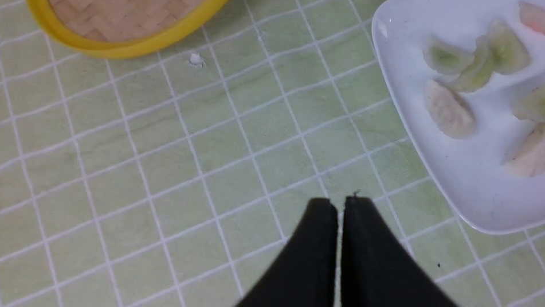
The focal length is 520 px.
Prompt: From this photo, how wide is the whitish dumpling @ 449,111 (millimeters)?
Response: about 31 millimeters

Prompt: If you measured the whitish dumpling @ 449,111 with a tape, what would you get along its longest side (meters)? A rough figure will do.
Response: about 0.06 meters

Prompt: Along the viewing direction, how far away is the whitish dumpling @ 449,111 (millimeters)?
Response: about 448 millimeters

